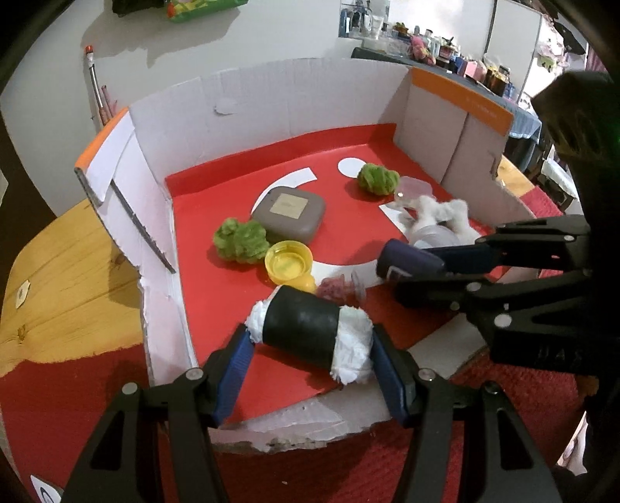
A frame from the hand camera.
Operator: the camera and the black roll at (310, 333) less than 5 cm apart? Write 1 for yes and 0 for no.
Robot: 0
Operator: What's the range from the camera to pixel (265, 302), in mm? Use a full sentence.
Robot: Pixel (265, 302) sits 111 mm from the camera.
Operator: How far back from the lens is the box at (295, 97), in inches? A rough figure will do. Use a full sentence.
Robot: Along the camera's viewing axis, the box at (295, 97) is 7 in out.
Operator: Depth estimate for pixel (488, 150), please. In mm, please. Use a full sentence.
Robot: Pixel (488, 150) has a depth from the camera of 147 mm.
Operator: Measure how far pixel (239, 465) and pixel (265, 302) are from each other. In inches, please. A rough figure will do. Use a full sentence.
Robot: Pixel (239, 465) and pixel (265, 302) sit about 4 in from each other.
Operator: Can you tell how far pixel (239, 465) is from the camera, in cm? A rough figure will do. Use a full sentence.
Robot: The distance between the lens and pixel (239, 465) is 9 cm.
